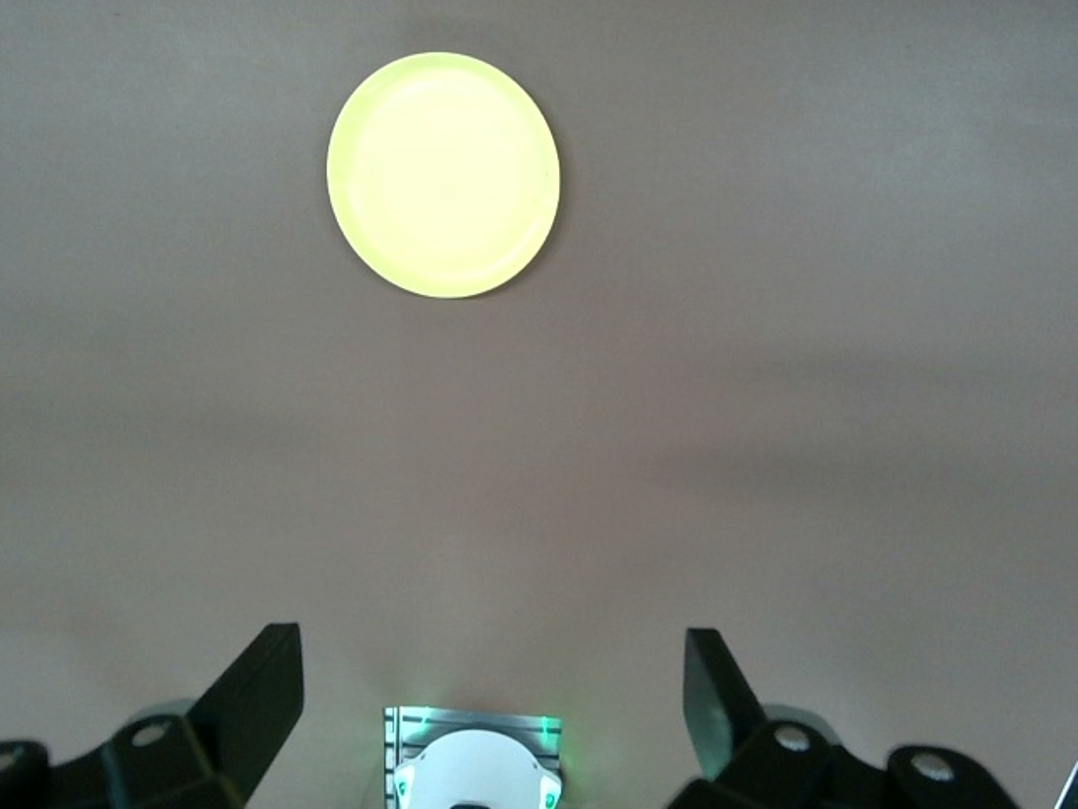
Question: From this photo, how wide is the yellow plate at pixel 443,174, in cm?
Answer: The width across the yellow plate at pixel 443,174 works out to 18.5 cm.

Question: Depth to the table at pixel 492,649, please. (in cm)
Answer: The depth of the table at pixel 492,649 is 68.0 cm.

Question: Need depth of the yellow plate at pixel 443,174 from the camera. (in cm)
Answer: Measured from the camera, the yellow plate at pixel 443,174 is 52.5 cm away.

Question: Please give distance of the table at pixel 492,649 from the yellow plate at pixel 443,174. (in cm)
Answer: A string stretched from the table at pixel 492,649 to the yellow plate at pixel 443,174 would measure 46.9 cm.

